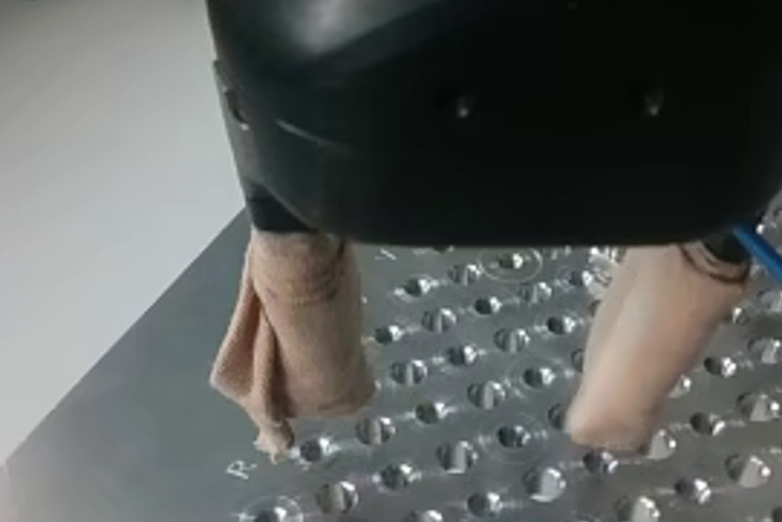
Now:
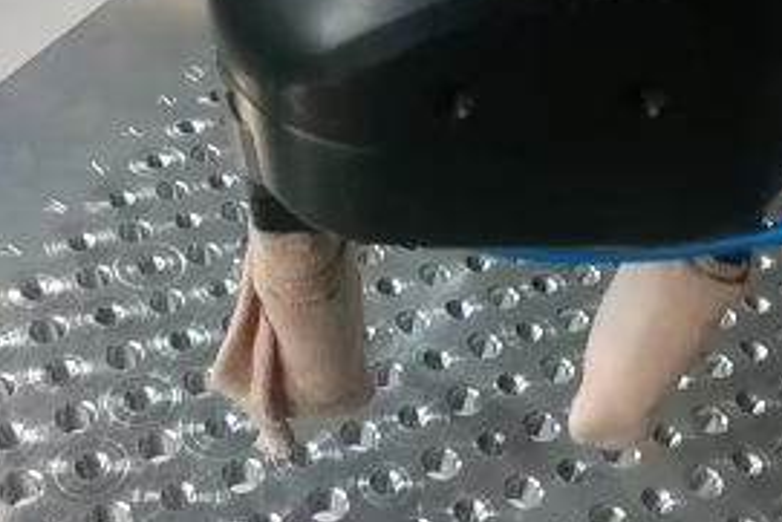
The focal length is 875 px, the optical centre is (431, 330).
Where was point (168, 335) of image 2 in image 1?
[545, 322]
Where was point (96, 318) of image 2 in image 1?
[475, 309]
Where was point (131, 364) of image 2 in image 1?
[518, 348]
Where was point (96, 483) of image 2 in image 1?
[521, 452]
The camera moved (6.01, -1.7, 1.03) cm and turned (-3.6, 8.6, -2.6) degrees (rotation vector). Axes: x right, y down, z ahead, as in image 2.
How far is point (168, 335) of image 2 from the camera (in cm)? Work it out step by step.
Match in image 1: (545, 322)
Lens distortion: small
Corrected for the turn = (545, 322) rotated by (3.6, -8.6, 2.6) degrees = (415, 269)
Shift in x = 415 - 168 = 247 px
Pixels from centre = 415 - 431 = -16 px
Depth = (focal length · move right - pixels from centre · move ahead) / shift = (875 · 6.01 - (-16) · 1.03) / 247 = (5258.75 - (-16.48)) / 247 = 5275.23 / 247 = 21.4 cm
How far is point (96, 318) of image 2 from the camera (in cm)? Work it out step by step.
Match in image 1: (475, 309)
Lens distortion: small
Corrected for the turn = (475, 309) rotated by (3.6, -8.6, 2.6) degrees = (345, 253)
Shift in x = 345 - 96 = 249 px
Pixels from centre = 345 - 431 = -86 px
Depth = (focal length · move right - pixels from centre · move ahead) / shift = (875 · 6.01 - (-86) · 1.03) / 249 = (5258.75 - (-88.58)) / 249 = 5347.33 / 249 = 21.5 cm
